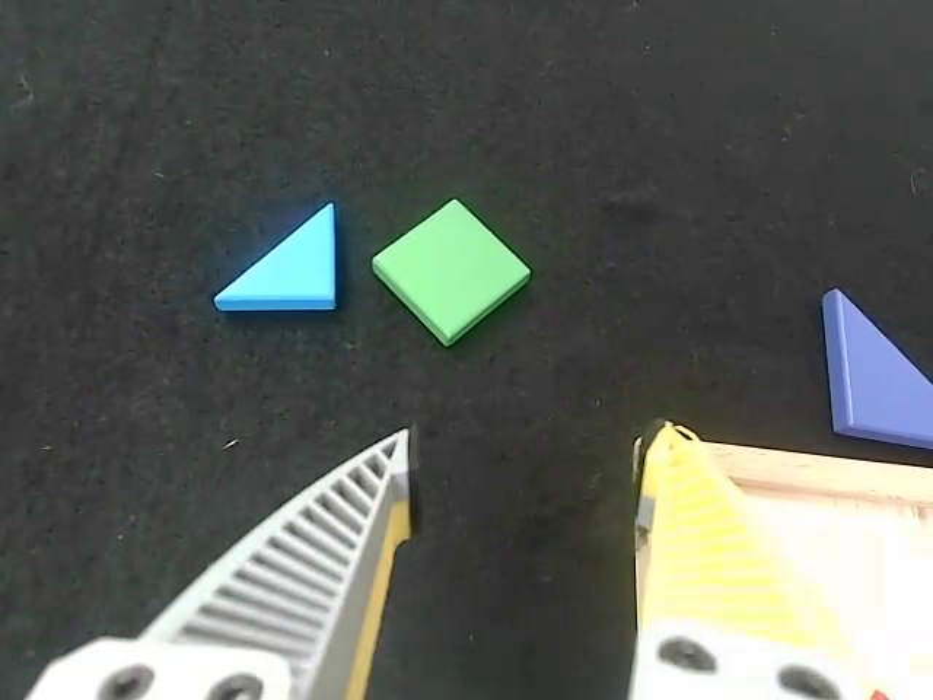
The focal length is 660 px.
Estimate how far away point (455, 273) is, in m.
0.199
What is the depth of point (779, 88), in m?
0.250
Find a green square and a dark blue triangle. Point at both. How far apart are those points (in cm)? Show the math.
Green square: at (451, 271), depth ≈ 19.9 cm
Dark blue triangle: at (878, 378), depth ≈ 20.2 cm
Gap across the image ≈ 13.3 cm
Depth gap = 20.2 − 19.9 = 0.3 cm
Total distance = √(gap across the image² + depth gap²) = √(13.3² + 0.3²) = 13.3 cm
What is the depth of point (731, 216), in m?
0.227
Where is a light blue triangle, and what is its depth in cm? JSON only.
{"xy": [286, 274], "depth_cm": 19.4}
